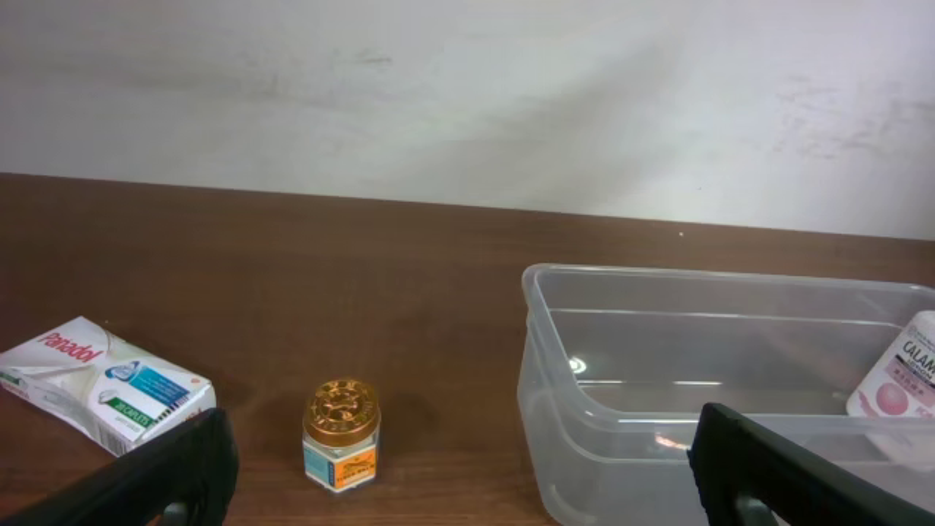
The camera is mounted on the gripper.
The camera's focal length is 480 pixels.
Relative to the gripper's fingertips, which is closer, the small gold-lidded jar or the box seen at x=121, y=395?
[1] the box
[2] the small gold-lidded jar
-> 2
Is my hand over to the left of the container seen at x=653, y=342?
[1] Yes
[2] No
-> 1
